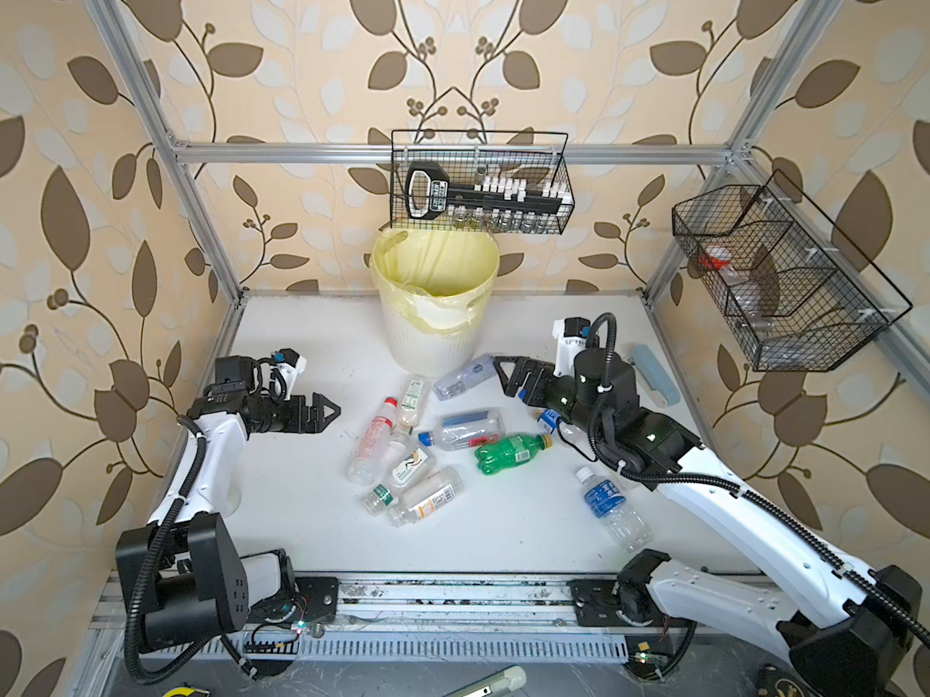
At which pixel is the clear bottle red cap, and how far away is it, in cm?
(370, 449), 87.6 cm
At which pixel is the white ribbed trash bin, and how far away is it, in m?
(435, 313), 0.837 m
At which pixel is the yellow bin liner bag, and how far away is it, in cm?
(447, 279), 105.9 cm
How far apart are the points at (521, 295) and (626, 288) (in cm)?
30.9
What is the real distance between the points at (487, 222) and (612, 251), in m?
0.430
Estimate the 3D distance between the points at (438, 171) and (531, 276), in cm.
50.6
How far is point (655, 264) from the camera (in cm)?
117.8
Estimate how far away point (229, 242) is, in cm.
113.7
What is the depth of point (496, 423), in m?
0.932
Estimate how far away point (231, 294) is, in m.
1.236
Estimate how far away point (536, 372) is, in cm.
64.3
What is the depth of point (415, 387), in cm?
96.6
